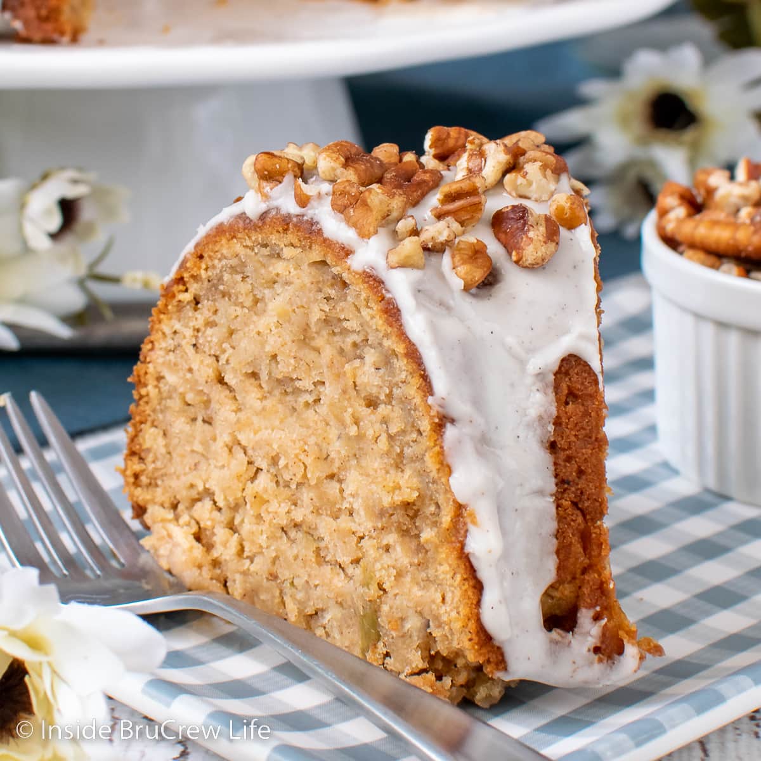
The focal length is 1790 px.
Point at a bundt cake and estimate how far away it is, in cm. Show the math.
Location: (392, 410)
Edge pixels: (305, 145), (488, 702)
Size in the image = sqrt((488 - 305)^2 + (702 - 145)^2) = 586 px
Actual size ≈ 9.6 cm
Distance from the camera = focal length * actual size / size in the image = 1790 * 9.6 / 586 = 29.3 cm
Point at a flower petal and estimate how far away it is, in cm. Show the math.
Location: (120, 635)
Edge pixels: (65, 605), (163, 658)
Size in the image = sqrt((163 - 65)^2 + (658 - 605)^2) = 111 px
Actual size ≈ 1.6 cm
Distance from the camera = focal length * actual size / size in the image = 1790 * 1.6 / 111 = 25.8 cm
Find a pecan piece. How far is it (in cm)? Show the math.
Location: (349, 163)
Edge pixels: (317, 156), (384, 171)
Size in the image = sqrt((384 - 317)^2 + (171 - 156)^2) = 69 px
Actual size ≈ 1.1 cm
Distance from the camera = focal length * actual size / size in the image = 1790 * 1.1 / 69 = 28.5 cm
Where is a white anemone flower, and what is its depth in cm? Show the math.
Location: (69, 208)
Edge pixels: (21, 220), (126, 194)
Size in the image = sqrt((126 - 21)^2 + (220 - 194)^2) = 108 px
Actual size ≈ 2.6 cm
Distance from the camera = focal length * actual size / size in the image = 1790 * 2.6 / 108 = 43.1 cm
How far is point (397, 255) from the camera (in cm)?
28.1
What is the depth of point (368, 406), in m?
0.293
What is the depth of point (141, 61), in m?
0.378
